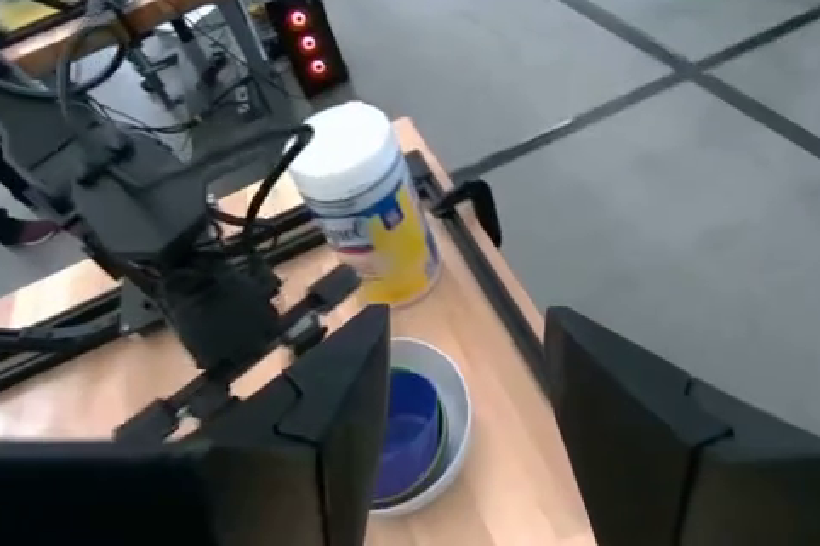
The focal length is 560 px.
gripper line to the white bowl @ [458, 402], vertical (wrist cam): down: 10 inches
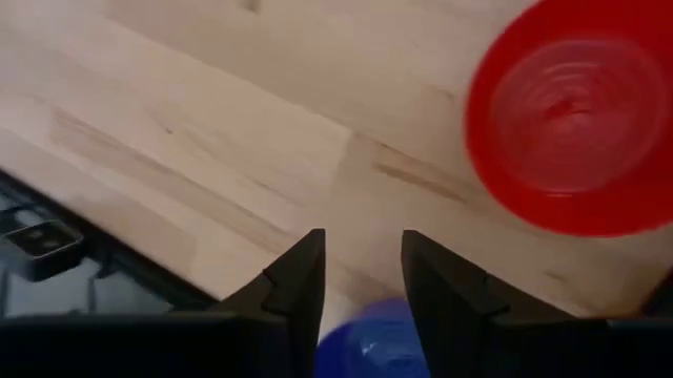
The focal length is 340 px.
gripper line to the dark blue bowl @ [378, 335], vertical (wrist cam): down: 5 inches
